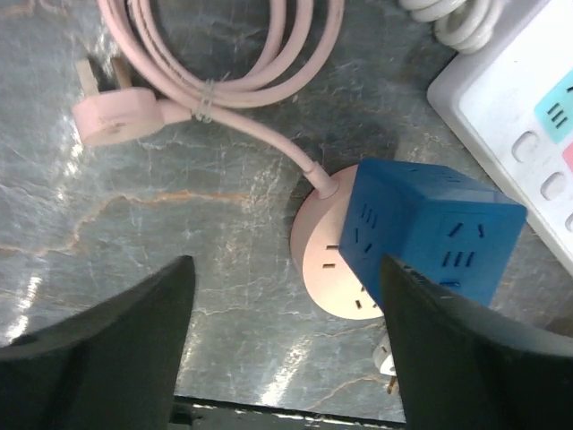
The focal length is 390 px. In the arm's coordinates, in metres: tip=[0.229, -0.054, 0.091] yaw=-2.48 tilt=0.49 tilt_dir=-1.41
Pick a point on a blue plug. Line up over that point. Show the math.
Blue plug: at (428, 217)
Spot straight below the gripper: (248, 184)
Error right in the image ≈ 0.060 m
Error up in the image ≈ 0.013 m, after correcting for the viewing angle (in raw pixels, the point is below the landing spot)
Image right, in the arm's axes = (cos(yaw), sin(yaw)) = (cos(-2.48), sin(-2.48)) = (-0.789, -0.614)
Image up, in the arm's axes = (-sin(yaw), cos(yaw)) = (0.614, -0.789)
Move = error right × image right + error up × image up = 0.060 × (-0.789, -0.614) + 0.013 × (0.614, -0.789) = (-0.039, -0.047) m
New position = tip + move = (0.229, -0.054) + (-0.039, -0.047) = (0.190, -0.101) m
Distance to move = √((-0.039)² + (-0.047)²) = 0.061 m
Lined up before the move (within 0.02 m)? 0.061 ≥ 0.02, so no
